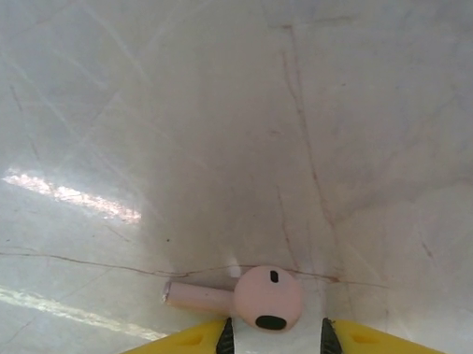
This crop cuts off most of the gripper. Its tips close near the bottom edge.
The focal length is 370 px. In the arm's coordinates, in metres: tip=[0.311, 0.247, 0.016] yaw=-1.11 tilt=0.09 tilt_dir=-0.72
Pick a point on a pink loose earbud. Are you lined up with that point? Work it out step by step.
Pink loose earbud: at (255, 299)
Spot straight below the gripper: (275, 326)
Offset right in the image ≈ -0.005 m
Offset up in the image ≈ 0.016 m
Image right, in the arm's axes = (cos(yaw), sin(yaw)) = (cos(-1.11), sin(-1.11)) = (0.445, -0.896)
Image up, in the arm's axes = (-sin(yaw), cos(yaw)) = (0.896, 0.445)
Move = offset right * image right + offset up * image up = -0.005 * (0.445, -0.896) + 0.016 * (0.896, 0.445) = (0.012, 0.012) m
Goal = tip + move = (0.311, 0.247) + (0.012, 0.012) = (0.323, 0.259) m
Distance to move = sqrt(0.012^2 + 0.012^2) = 0.017 m
Lined up (within 0.02 m)? 0.017 < 0.02, so yes
